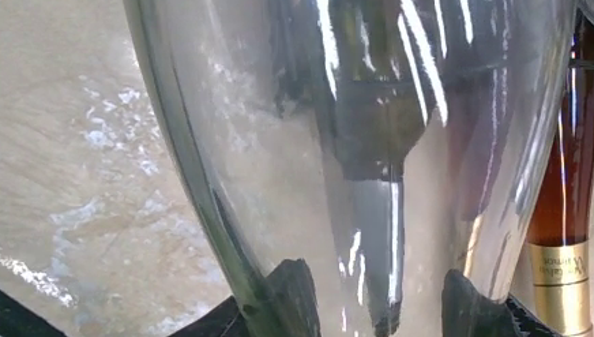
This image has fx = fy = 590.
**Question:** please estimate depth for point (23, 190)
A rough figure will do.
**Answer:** 11 inches

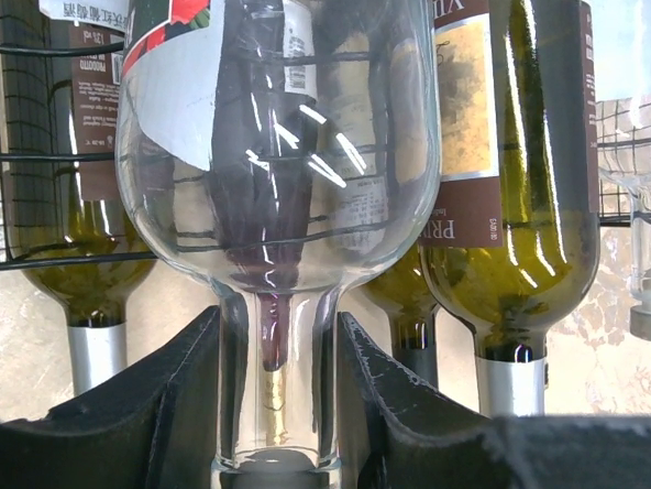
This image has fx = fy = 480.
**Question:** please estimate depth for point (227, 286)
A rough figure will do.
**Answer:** 5 inches

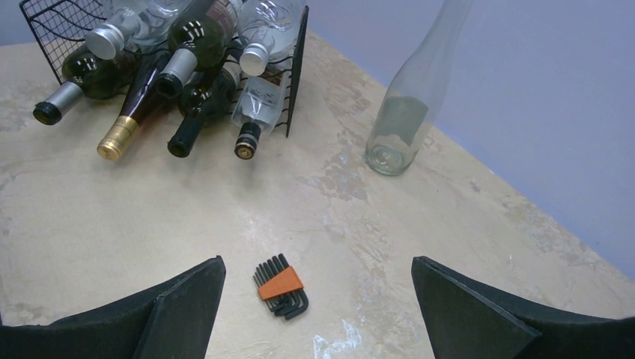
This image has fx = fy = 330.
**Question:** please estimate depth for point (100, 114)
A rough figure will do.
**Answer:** 21 inches

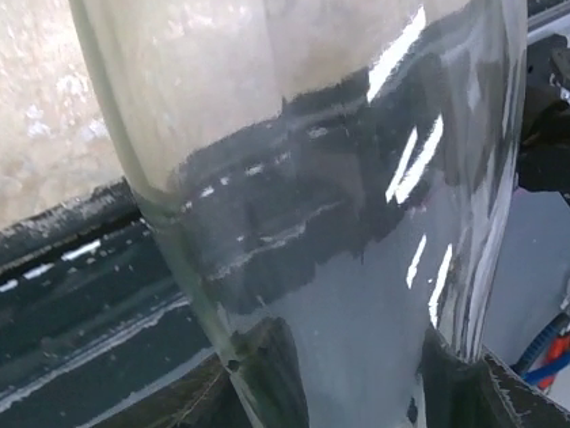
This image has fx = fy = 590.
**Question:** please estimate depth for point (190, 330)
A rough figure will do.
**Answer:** 15 inches

